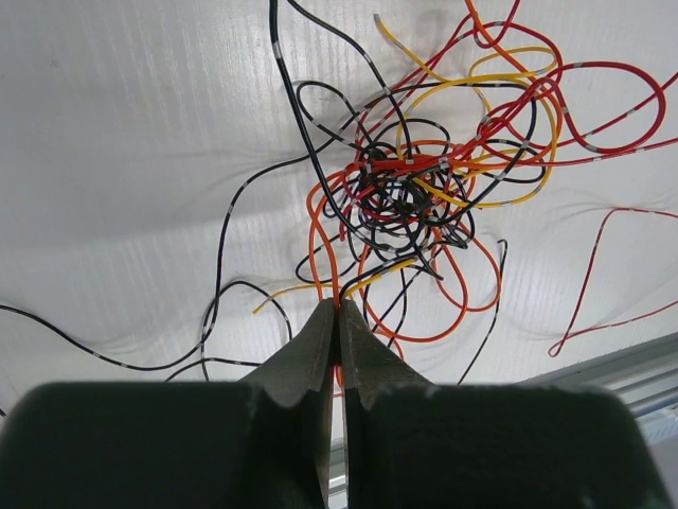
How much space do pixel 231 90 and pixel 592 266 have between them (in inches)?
10.02

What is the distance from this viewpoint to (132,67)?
0.14 meters

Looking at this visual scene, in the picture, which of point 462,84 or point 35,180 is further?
point 462,84

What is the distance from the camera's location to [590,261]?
276mm

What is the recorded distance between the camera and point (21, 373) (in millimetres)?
184

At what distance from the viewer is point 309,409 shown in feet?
0.21

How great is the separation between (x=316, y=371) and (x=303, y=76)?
0.12m

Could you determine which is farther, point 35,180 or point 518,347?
point 518,347

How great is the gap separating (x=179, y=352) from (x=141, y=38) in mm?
138

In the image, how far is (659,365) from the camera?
0.38 m

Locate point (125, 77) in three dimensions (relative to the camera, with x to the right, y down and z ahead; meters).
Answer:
(-0.076, -0.064, 0.145)

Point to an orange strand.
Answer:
[332,257]

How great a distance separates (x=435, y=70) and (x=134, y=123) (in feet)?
0.41

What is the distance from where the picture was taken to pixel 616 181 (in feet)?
0.81

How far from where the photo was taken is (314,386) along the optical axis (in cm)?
7.6

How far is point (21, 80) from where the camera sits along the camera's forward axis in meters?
0.14

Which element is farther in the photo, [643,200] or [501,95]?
[643,200]

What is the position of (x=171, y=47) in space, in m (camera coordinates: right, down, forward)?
(-0.060, -0.075, 0.145)
